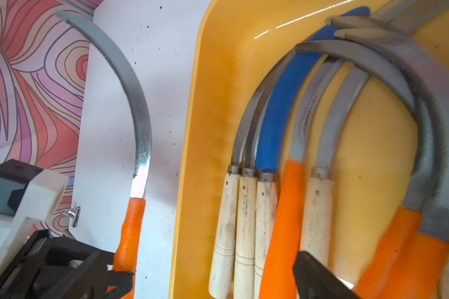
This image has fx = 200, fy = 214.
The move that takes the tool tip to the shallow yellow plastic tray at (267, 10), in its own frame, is 68 mm to the right, 119 mm up and 193 mm forward.
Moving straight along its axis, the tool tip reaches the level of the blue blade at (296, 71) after 154 mm.
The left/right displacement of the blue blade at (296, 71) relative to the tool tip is 95 mm to the right.
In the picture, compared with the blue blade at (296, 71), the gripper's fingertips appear lower.
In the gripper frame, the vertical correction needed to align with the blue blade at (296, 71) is 65 mm up.
